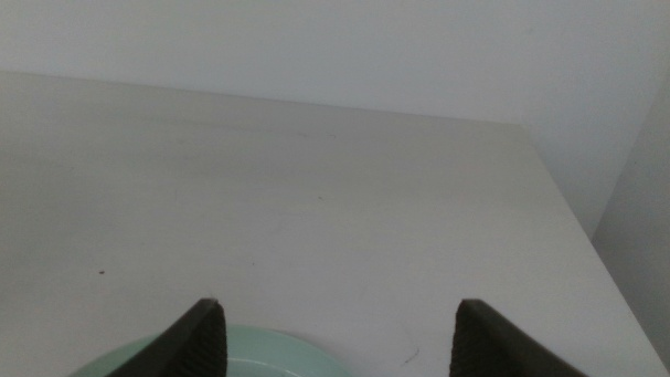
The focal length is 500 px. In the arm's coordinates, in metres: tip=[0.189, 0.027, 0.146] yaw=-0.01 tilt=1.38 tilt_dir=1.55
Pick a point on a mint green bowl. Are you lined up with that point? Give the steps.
Mint green bowl: at (240, 370)
Where the gripper would land if lowered vertically: below the picture
Gap right in the picture ≈ -0.040 m
Gap up in the picture ≈ 0.105 m
Picture right, in the arm's axes = (cos(yaw), sin(yaw)) = (cos(-0.01), sin(-0.01)) = (1.000, -0.010)
Picture up, in the arm's axes = (-sin(yaw), cos(yaw)) = (0.010, 1.000)
Move = gap right * picture right + gap up * picture up = -0.040 * (1.000, -0.010) + 0.105 * (0.010, 1.000) = (-0.039, 0.105) m
New position = tip + move = (0.189, 0.027) + (-0.039, 0.105) = (0.150, 0.132) m
Length of the move = sqrt((-0.039)^2 + 0.105^2) = 0.112 m
Lined up (within 0.02 m)? 0.112 >= 0.02, so no
